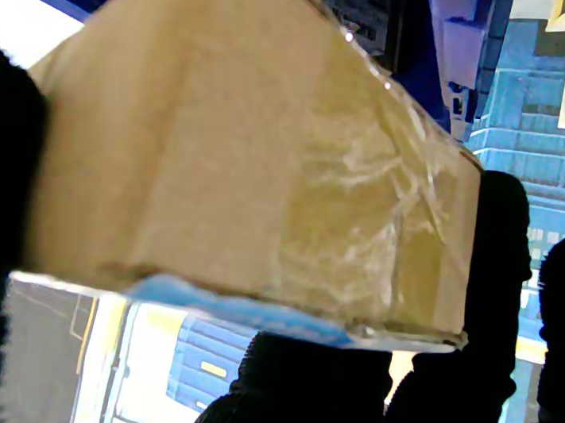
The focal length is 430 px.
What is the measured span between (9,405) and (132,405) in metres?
0.225

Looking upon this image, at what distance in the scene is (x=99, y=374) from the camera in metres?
0.552

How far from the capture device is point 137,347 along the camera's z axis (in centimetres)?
52.7

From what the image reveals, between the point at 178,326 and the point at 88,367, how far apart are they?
15.3cm

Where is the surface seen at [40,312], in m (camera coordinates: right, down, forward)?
(-0.325, 0.137, 0.631)

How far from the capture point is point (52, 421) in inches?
22.92

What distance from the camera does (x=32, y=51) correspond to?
633mm

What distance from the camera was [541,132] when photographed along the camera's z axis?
33.6cm

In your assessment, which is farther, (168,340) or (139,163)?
(168,340)

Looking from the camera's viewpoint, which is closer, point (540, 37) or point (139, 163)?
point (139, 163)

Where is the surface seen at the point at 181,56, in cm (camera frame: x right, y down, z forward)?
(-1.1, -1.7, 5.1)

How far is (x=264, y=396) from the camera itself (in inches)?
4.25

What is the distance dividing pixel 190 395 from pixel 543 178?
0.408 m

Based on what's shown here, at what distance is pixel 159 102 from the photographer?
49mm

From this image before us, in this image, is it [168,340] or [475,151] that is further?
[168,340]

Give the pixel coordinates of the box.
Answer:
[245,184]

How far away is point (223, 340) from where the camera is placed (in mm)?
462
